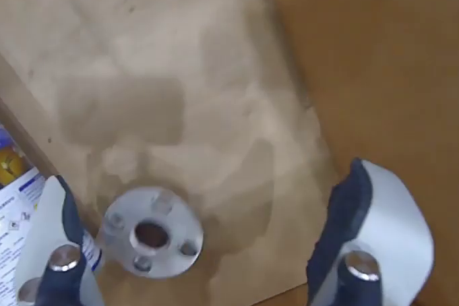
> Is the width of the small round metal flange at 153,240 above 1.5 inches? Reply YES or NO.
YES.
